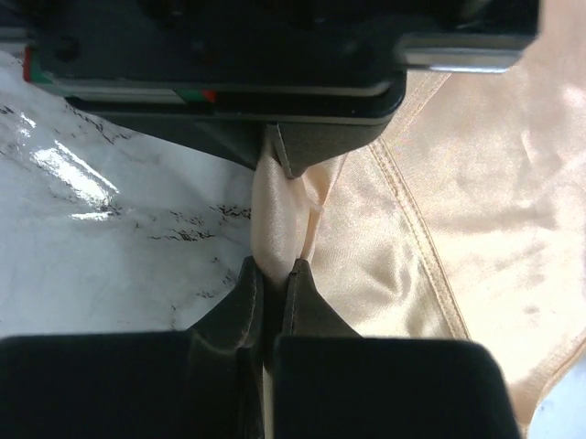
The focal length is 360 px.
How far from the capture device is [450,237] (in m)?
0.178

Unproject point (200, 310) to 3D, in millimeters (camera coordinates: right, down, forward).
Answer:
(-41, 38, 154)

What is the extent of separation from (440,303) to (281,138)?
147 millimetres

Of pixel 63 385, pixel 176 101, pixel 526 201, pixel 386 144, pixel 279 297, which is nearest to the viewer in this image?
pixel 63 385

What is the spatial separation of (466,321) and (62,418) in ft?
0.666

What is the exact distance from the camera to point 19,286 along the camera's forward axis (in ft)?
0.437

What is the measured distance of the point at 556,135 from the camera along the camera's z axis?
18.1cm

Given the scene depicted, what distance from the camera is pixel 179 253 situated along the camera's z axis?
0.478ft

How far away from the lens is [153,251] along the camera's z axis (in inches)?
5.62

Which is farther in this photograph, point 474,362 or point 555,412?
point 555,412

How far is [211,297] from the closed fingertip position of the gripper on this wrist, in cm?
3.3

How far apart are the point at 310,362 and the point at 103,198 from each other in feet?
0.416

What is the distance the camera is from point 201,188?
142 mm

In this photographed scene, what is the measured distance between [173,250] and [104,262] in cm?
2.6

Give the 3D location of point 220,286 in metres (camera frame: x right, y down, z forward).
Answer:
(-0.032, 0.028, 0.153)

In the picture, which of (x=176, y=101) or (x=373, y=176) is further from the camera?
(x=373, y=176)

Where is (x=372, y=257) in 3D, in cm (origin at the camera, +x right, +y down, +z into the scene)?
(3.6, 1.7, 16.9)

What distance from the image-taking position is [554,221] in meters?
0.194

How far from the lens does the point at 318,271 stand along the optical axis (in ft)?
0.537

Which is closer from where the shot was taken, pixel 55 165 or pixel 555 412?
pixel 55 165

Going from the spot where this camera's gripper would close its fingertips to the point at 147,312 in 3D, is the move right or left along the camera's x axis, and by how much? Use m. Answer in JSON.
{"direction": "left", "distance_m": 0.055}

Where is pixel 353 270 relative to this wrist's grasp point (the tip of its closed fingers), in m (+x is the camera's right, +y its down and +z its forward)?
(0.033, 0.003, 0.019)

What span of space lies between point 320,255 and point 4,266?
12.2 cm

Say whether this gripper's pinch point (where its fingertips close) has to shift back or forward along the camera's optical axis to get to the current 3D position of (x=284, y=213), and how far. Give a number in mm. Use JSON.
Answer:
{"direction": "back", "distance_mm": 30}

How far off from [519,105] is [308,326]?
0.524 ft

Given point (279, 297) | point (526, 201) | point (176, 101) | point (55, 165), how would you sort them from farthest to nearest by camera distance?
point (526, 201), point (55, 165), point (279, 297), point (176, 101)

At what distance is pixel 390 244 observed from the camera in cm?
17.0
